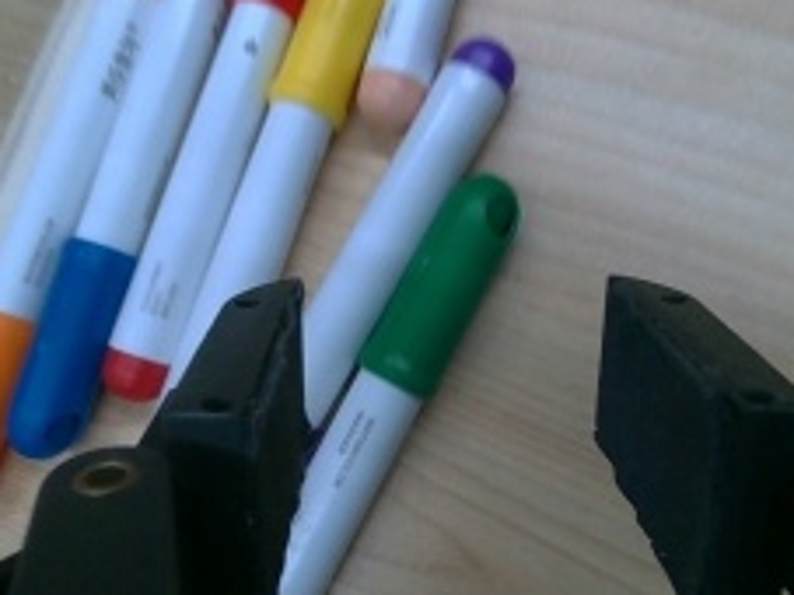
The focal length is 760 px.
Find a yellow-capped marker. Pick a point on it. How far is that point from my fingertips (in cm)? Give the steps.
Where the fingertips would meet: pixel (450, 328), depth ≈ 11.2 cm
Yellow-capped marker: pixel (313, 89), depth ≈ 16.4 cm
Forward = object depth - fingertip depth = 16.4 - 11.2 = 5.2 cm
Right of the fingertips ≈ -2.6 cm
Down from the fingertips ≈ -4.8 cm
Total distance = √(forward² + right² + down²) = √(5.2² + (-2.6)² + (-4.8)²) = 7.5 cm
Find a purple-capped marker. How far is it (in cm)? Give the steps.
Pixel: (459, 106)
Edge pixels: (364, 212), (416, 241)
Size in the image = √((416 - 364)² + (241 - 212)²) = 60 px
True size ≈ 1.2 cm
Depth = focal length × true size / size in the image = 760 × 1.2 / 60 = 15.2 cm
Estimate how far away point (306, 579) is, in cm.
14.7
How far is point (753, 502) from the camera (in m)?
0.07
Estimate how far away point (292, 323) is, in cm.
9.4
